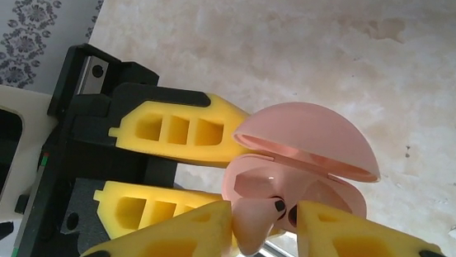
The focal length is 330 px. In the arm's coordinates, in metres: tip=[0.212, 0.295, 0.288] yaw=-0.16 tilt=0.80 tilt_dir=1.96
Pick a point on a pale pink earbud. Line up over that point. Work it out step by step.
Pale pink earbud: pixel (256, 216)
Going straight down, the gripper lands at: (267, 215)
Offset right in the image ≈ -0.003 m
Offset up in the image ≈ 0.000 m
Image right, in the arm's axes = (cos(yaw), sin(yaw)) = (cos(-0.16), sin(-0.16)) = (0.987, -0.159)
Image up, in the arm's axes = (-sin(yaw), cos(yaw)) = (0.159, 0.987)
Move = offset right × image right + offset up × image up = -0.003 × (0.987, -0.159) + 0.000 × (0.159, 0.987) = (-0.003, 0.000) m
Goal = tip + move = (0.212, 0.295) + (-0.003, 0.000) = (0.209, 0.295) m
Distance to move = √((-0.003)² + 0.000²) = 0.003 m
Lined up to begin with (within 0.02 m)? 0.003 < 0.02, so yes
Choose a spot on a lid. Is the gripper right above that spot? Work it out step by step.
Lid: pixel (308, 133)
Going straight down, the gripper lands at: (267, 215)
Offset right in the image ≈ 0.009 m
Offset up in the image ≈ 0.024 m
Image right, in the arm's axes = (cos(yaw), sin(yaw)) = (cos(-0.16), sin(-0.16)) = (0.987, -0.159)
Image up, in the arm's axes = (-sin(yaw), cos(yaw)) = (0.159, 0.987)
Move = offset right × image right + offset up × image up = 0.009 × (0.987, -0.159) + 0.024 × (0.159, 0.987) = (0.013, 0.022) m
Goal = tip + move = (0.212, 0.295) + (0.013, 0.022) = (0.225, 0.317) m
Distance to move = √(0.013² + 0.022²) = 0.026 m
Lined up (within 0.02 m)? 0.026 ≥ 0.02, so no
